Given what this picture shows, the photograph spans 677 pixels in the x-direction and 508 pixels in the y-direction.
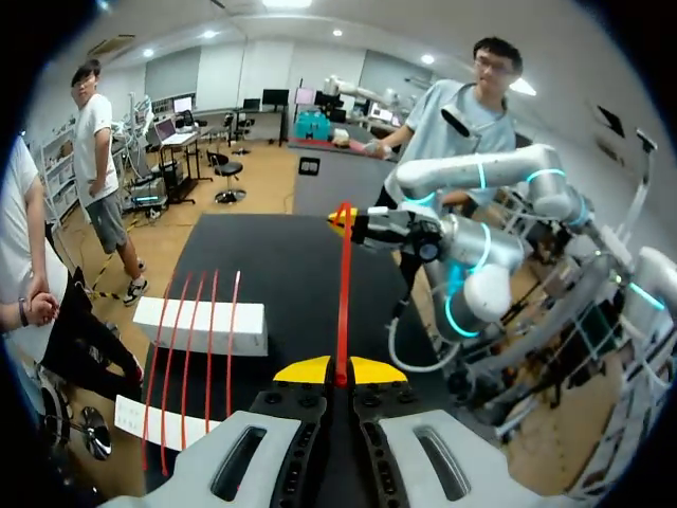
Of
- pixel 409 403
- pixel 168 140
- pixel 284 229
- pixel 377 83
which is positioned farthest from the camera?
pixel 377 83

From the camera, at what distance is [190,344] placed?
352 mm

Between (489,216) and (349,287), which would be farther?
(489,216)

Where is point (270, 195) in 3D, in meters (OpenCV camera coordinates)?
(-0.849, -0.767, 2.424)

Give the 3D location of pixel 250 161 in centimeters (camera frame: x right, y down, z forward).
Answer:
(-149.0, -159.7, 310.6)

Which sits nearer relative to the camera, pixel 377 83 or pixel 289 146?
pixel 289 146

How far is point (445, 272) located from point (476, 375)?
1024 millimetres

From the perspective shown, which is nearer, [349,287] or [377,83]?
[349,287]

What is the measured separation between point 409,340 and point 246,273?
458 millimetres

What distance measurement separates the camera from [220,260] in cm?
57.8

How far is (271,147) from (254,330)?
4.280 metres

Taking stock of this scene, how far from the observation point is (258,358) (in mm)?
412

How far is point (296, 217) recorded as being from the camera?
2.636 ft

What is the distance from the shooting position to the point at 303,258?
652mm

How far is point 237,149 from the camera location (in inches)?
133.58

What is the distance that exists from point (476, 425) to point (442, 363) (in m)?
0.814

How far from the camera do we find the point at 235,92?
331.1 cm

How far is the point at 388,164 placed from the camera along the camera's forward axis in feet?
5.494

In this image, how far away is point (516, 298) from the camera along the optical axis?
6.759 ft

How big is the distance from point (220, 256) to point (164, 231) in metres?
1.793

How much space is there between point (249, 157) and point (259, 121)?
1127 mm

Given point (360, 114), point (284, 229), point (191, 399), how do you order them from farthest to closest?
point (360, 114) > point (284, 229) > point (191, 399)

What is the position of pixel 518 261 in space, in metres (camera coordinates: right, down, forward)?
(0.366, 0.001, 0.364)
